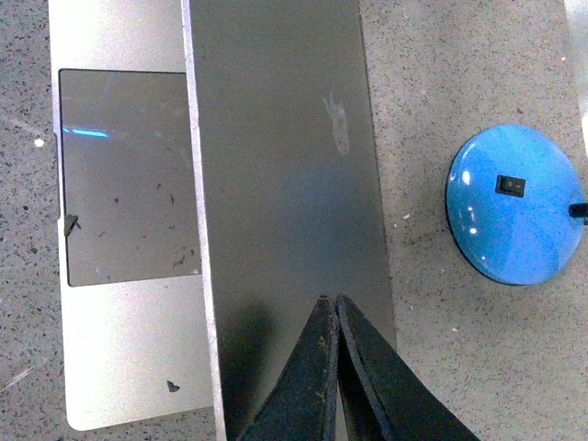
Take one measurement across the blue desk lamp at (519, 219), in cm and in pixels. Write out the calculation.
Real size ≈ 13.5 cm
Edge pixels: (489, 128), (540, 281)
Size in the image = √((540 - 489)² + (281 - 128)²) = 161 px
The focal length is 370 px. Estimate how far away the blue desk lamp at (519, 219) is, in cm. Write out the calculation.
Depth = focal length × real size / size in the image = 370 × 13.5 / 161 = 31.0 cm
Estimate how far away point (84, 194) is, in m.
0.22
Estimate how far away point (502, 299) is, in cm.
30.5
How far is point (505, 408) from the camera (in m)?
0.29
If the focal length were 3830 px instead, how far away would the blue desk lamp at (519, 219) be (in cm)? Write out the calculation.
Depth = focal length × real size / size in the image = 3830 × 13.5 / 161 = 321.1 cm
